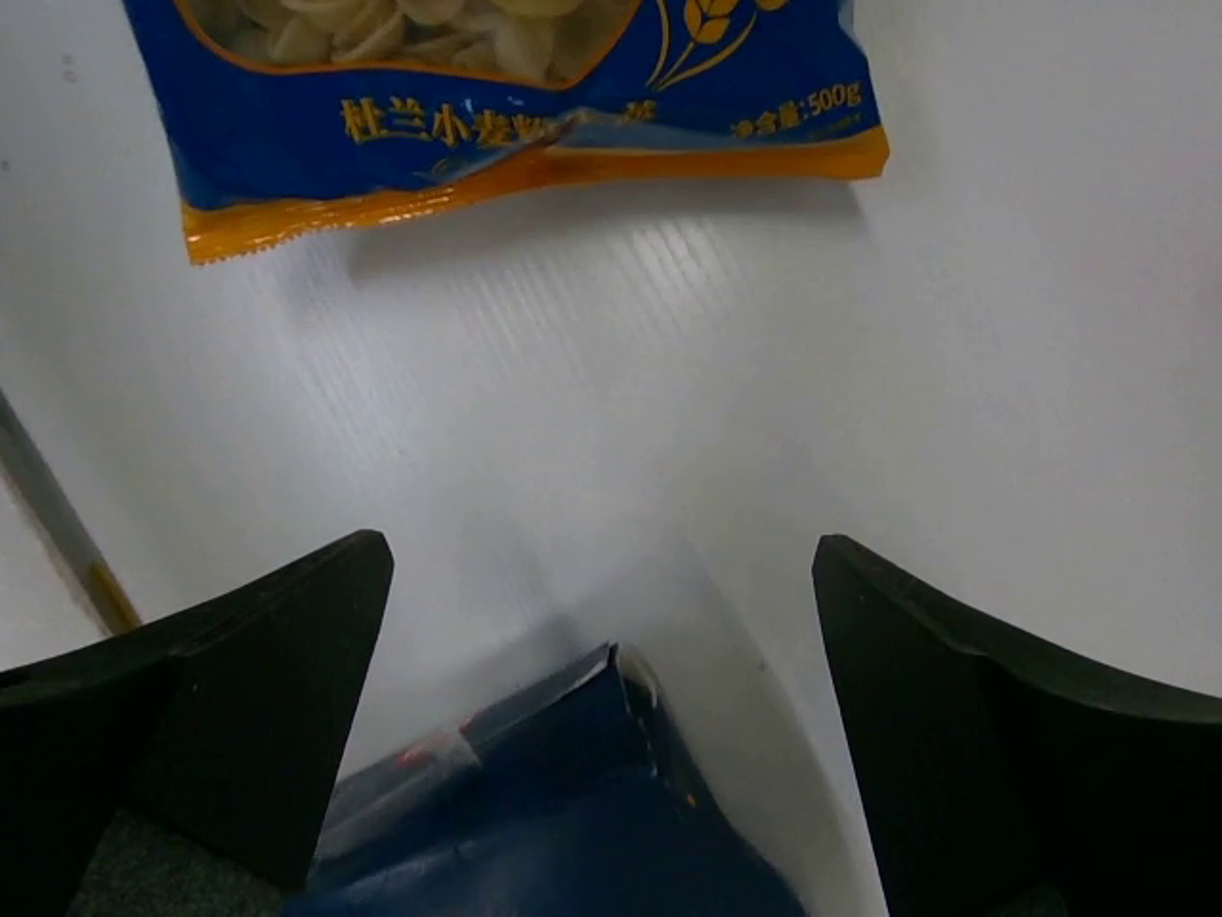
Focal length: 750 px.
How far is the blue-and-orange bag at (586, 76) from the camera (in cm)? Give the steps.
Real span: about 17.4 cm
Edge pixels: (166, 130), (855, 43)
Span in the image = sqrt((855 - 166)^2 + (130 - 43)^2) = 694 px
Distance from the camera = focal length * real span / span in the image = 750 * 17.4 / 694 = 18.8 cm
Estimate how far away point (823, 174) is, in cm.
21.8
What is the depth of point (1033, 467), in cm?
24.3
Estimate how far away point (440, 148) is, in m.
0.190
